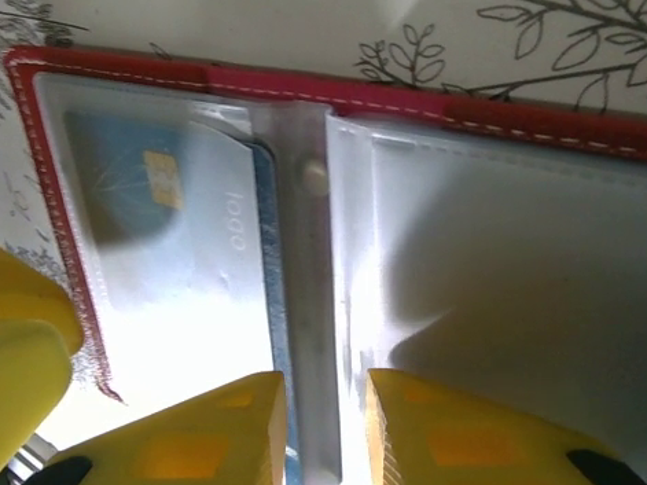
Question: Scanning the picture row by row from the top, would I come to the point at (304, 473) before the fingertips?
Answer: no

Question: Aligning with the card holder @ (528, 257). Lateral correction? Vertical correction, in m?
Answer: right: 0.027; up: 0.033

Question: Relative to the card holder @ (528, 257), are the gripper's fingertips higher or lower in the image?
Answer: lower

